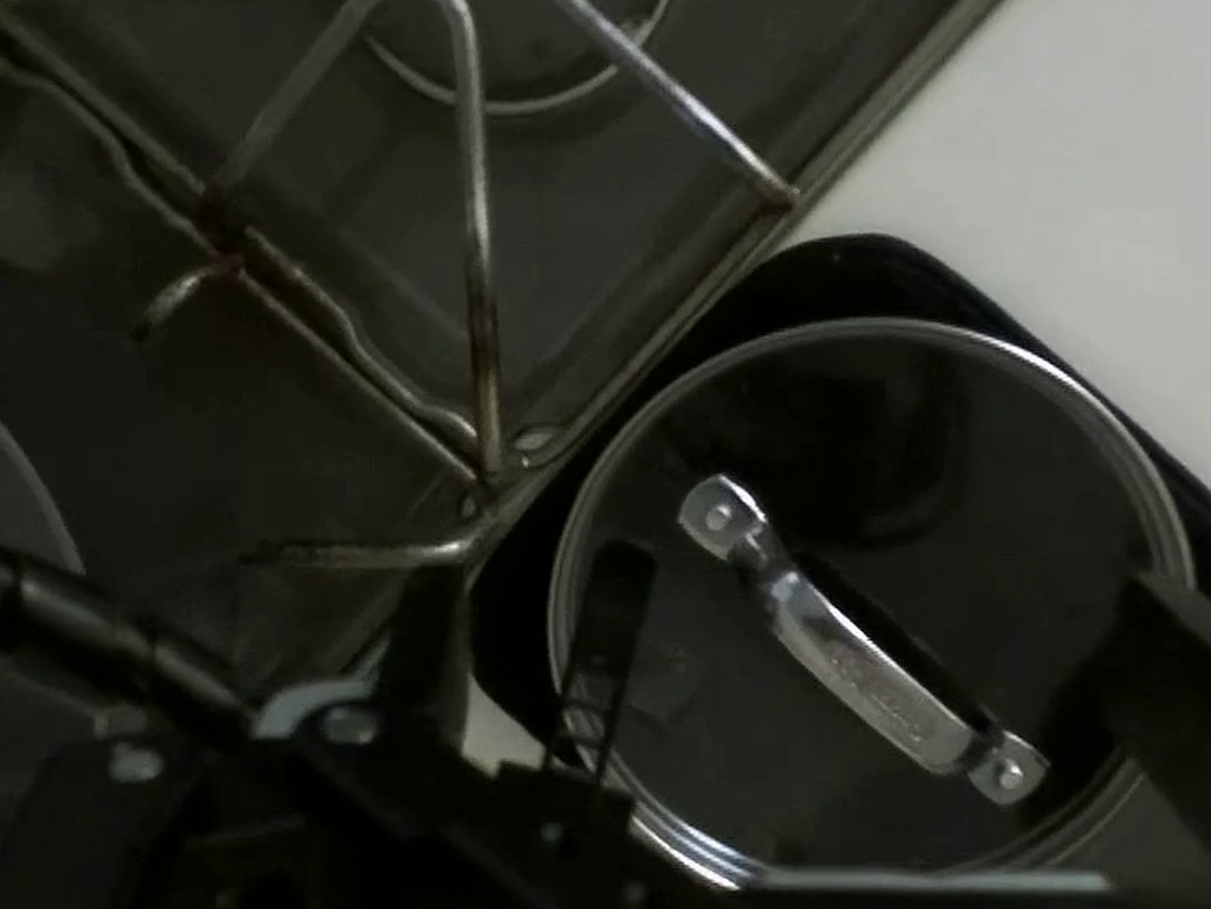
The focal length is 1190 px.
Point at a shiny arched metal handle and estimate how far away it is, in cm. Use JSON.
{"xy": [954, 747], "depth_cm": 28.5}
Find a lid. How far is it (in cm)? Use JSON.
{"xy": [954, 487], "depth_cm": 31.3}
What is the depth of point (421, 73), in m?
0.32
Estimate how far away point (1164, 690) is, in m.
0.14
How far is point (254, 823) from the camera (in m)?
0.11
